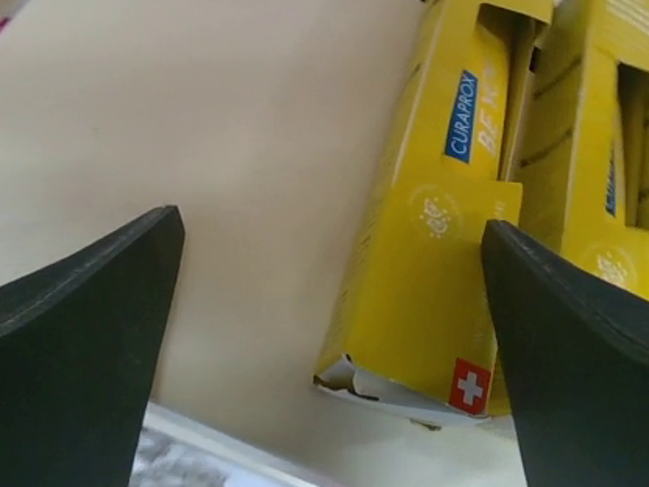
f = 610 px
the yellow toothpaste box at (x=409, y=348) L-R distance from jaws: right 2.1 centimetres
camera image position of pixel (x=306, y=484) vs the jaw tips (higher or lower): lower
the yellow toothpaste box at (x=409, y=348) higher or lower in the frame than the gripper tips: lower
